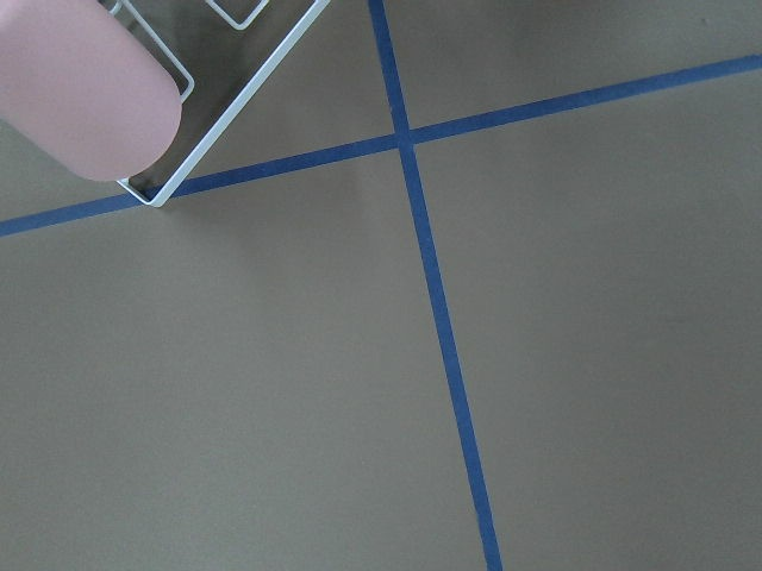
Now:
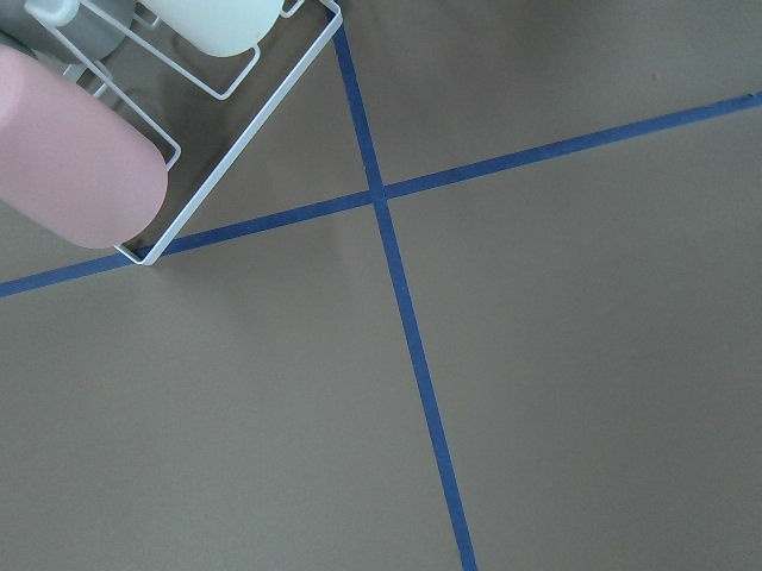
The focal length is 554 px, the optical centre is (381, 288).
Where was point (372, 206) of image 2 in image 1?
[397, 151]
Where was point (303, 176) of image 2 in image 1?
[324, 117]
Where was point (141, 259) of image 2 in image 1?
[149, 200]
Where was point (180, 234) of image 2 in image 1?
[191, 175]
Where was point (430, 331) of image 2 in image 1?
[454, 286]
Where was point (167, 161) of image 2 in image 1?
[181, 92]
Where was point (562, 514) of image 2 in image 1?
[586, 481]
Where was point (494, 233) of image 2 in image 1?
[527, 184]
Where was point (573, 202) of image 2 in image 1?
[612, 154]
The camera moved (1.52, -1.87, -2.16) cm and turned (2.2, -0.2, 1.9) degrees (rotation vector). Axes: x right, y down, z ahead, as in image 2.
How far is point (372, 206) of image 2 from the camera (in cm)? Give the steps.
Same point in image 1: (397, 151)
Lens distortion: small
Without the rotation = (397, 151) rotated by (-2.2, 0.2, -1.9) degrees = (395, 173)
Disparity in y = 173 − 206 = -33 px
Pixels from centre = 173 − 288 = -115 px
Depth = (focal length × move down − pixels from centre × move ahead) ÷ disparity = (554 × (-1.87) − (-115) × (-2.16)) ÷ (-33) = (-1035.98 − 248.4) ÷ (-33) = -1284.38 ÷ (-33) = 38.9 cm
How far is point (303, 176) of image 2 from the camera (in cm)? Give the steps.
Same point in image 1: (324, 117)
Lens distortion: small
Without the rotation = (324, 117) rotated by (-2.2, 0.2, -1.9) degrees = (321, 142)
Disparity in y = 142 − 176 = -34 px
Pixels from centre = 142 − 288 = -146 px
Depth = (focal length × move down − pixels from centre × move ahead) ÷ disparity = (554 × (-1.87) − (-146) × (-2.16)) ÷ (-34) = (-1035.98 − 315.36) ÷ (-34) = -1351.34 ÷ (-34) = 39.7 cm
